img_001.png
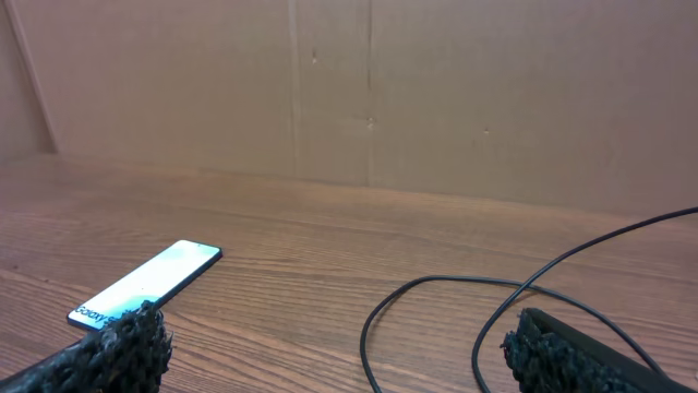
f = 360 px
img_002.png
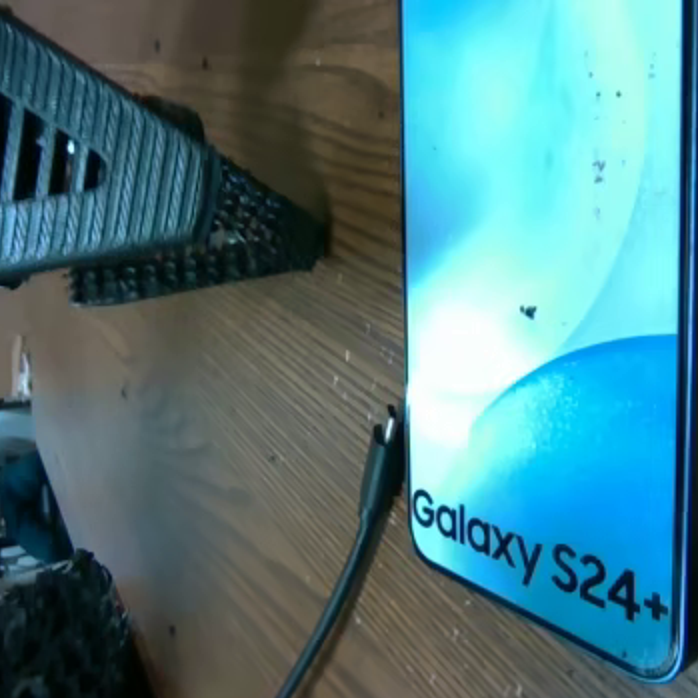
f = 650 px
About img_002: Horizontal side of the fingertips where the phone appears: right
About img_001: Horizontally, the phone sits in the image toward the left.
